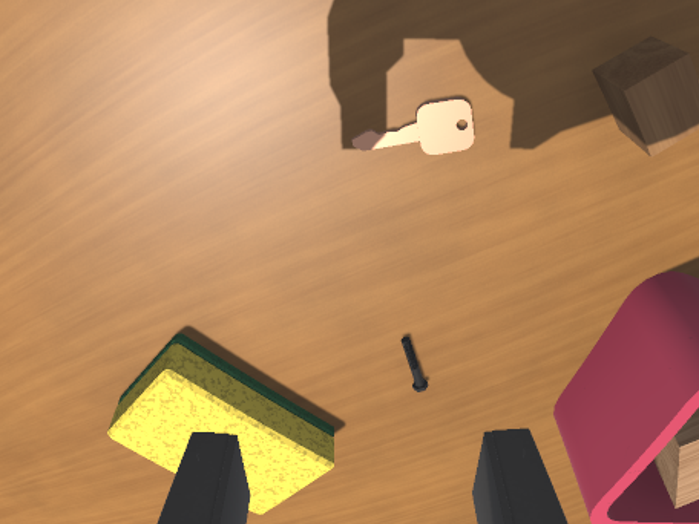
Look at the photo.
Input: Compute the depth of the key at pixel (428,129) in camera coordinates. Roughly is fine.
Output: 19 centimeters
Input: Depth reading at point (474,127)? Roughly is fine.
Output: 19 centimeters
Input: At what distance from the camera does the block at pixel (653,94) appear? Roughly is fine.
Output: 16 centimeters
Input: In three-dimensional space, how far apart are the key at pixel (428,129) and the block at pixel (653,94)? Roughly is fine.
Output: 8 centimeters
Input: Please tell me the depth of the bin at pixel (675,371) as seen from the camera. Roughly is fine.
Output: 19 centimeters
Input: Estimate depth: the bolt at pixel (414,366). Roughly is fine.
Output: 25 centimeters
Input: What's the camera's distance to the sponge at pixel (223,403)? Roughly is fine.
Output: 23 centimeters
